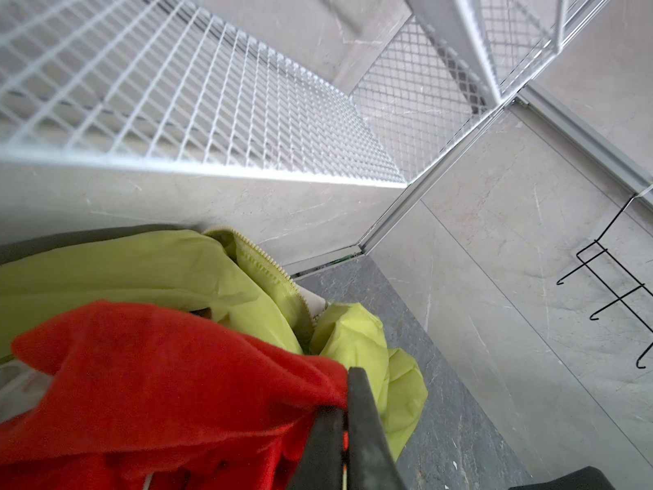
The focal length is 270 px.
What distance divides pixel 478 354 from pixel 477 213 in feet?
1.029

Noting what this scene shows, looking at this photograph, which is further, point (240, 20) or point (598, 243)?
point (598, 243)

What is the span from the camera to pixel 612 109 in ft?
1.423

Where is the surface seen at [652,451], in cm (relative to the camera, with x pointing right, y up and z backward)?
(59.4, -35.3, -47.0)

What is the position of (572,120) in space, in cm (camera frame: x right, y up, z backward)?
(44.2, 20.9, -44.9)

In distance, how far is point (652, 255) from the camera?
1.412 feet

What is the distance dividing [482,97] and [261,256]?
231 mm

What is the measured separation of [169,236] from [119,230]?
3.7 cm

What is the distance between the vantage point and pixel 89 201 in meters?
0.207

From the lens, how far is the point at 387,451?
0.207 ft

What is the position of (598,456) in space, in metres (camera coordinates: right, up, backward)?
(0.541, -0.393, -0.521)

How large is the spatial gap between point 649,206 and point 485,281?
0.292m

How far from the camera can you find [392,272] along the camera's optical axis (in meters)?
0.743

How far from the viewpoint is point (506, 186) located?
54.8 cm

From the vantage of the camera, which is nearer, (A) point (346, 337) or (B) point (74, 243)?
(B) point (74, 243)

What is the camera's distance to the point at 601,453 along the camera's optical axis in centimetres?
51.7

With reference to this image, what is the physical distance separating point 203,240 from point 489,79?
9.83 inches

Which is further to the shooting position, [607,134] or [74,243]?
[607,134]

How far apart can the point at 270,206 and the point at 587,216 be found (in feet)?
1.883

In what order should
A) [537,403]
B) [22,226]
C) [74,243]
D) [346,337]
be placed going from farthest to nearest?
[537,403], [346,337], [74,243], [22,226]

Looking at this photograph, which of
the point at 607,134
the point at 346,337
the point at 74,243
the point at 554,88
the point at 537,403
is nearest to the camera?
the point at 74,243

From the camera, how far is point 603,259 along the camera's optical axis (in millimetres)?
470

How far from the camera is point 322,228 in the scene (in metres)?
0.510
